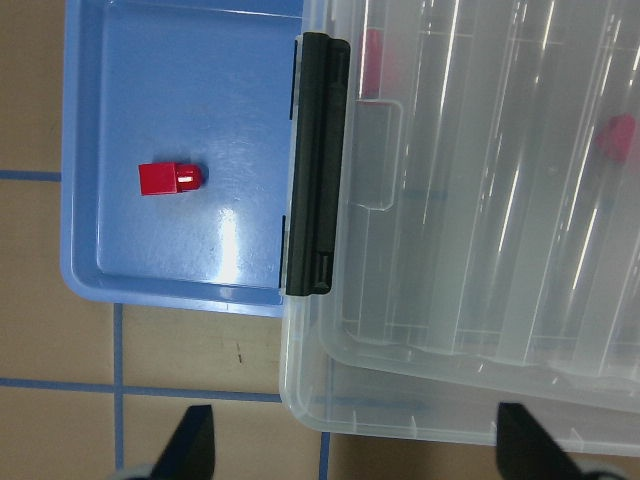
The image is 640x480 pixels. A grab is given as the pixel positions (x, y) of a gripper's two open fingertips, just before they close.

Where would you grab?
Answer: [[172, 154], [176, 202]]

